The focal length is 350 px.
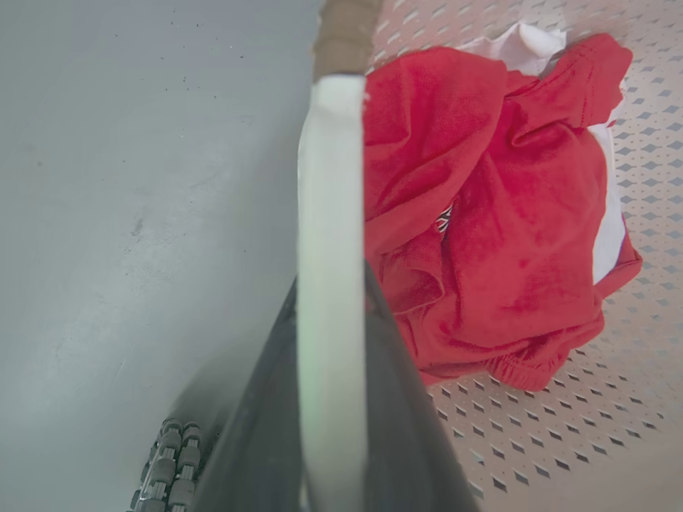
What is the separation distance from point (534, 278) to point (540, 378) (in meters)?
0.074

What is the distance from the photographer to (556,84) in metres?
0.209

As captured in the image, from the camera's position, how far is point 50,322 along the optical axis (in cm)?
21.3

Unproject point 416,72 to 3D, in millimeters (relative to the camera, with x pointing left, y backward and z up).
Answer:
(-43, -195, 105)

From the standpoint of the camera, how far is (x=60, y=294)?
0.212 m

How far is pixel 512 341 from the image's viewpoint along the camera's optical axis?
229 mm

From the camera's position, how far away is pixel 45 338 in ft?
0.701

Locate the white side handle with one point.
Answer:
[329, 178]

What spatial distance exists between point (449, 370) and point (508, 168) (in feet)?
0.454

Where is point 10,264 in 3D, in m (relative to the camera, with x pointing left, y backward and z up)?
(0.201, -0.205, -0.005)

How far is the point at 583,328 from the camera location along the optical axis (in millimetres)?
235

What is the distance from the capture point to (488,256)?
208 millimetres

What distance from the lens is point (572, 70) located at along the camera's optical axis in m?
0.206

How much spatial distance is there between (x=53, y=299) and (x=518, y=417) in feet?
0.991

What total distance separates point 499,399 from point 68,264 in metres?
0.292
